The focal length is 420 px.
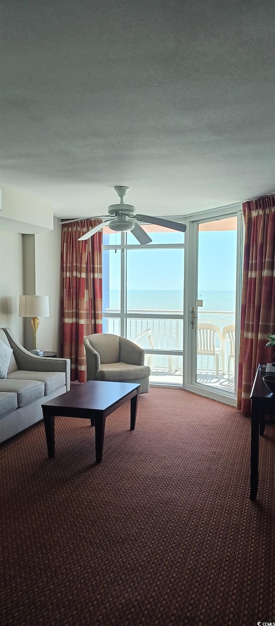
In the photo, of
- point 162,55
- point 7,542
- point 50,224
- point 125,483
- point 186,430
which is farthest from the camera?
point 50,224

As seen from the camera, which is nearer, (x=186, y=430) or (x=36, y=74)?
(x=36, y=74)

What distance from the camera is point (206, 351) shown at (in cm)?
564

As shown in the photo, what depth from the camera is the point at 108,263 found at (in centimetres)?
637

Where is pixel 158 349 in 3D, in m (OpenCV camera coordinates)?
(0.31, 0.54, 6.20)

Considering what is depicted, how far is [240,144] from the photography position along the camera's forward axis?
9.65 ft

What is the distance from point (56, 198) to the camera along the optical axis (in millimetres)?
4758

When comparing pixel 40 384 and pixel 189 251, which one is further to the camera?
pixel 189 251

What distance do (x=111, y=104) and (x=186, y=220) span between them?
360cm

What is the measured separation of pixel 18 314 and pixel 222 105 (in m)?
3.57

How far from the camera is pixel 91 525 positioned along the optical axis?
2504mm

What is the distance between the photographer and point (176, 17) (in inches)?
61.5

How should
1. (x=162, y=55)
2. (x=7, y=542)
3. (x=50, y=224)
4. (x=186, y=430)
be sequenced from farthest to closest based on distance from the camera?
(x=50, y=224) > (x=186, y=430) > (x=7, y=542) > (x=162, y=55)

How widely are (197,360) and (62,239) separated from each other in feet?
8.71

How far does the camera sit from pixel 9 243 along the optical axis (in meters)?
5.15

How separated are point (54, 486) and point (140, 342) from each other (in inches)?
139

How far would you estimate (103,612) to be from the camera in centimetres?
181

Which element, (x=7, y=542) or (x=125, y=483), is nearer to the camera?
(x=7, y=542)

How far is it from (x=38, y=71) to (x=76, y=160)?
53.9 inches

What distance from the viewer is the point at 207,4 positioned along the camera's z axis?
4.91 feet

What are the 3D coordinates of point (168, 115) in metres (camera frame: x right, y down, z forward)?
(0.18, -1.16, 2.46)

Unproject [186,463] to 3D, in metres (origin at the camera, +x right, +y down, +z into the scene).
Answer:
(0.39, 1.21, 3.38)

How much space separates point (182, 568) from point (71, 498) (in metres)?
0.98
